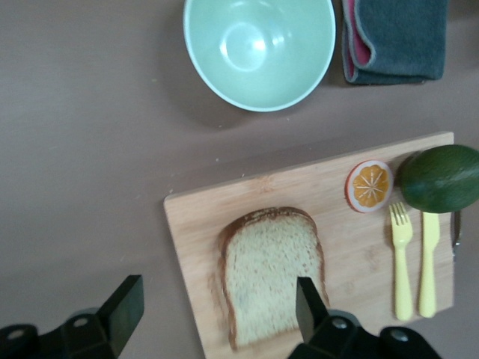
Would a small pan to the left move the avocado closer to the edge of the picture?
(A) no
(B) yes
(B) yes
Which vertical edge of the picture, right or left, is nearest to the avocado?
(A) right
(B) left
(A) right
